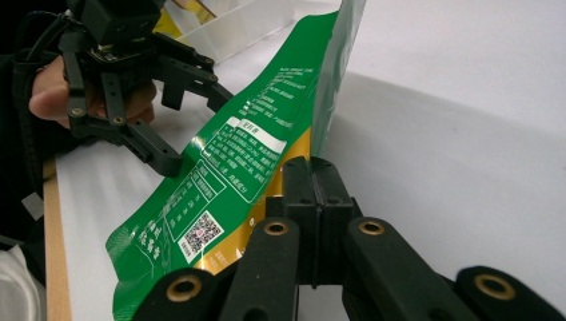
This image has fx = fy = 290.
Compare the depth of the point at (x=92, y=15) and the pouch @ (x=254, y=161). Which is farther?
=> It's the point at (x=92, y=15).
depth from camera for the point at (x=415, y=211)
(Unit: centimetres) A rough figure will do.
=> That's 16 centimetres.
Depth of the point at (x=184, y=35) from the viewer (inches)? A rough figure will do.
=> It's 13 inches away.
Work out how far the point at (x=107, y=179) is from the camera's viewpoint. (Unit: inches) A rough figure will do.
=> 10 inches.
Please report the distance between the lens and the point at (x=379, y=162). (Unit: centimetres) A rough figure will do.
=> I'd say 19 centimetres.
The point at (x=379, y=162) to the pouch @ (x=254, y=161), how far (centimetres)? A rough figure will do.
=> Looks like 9 centimetres.
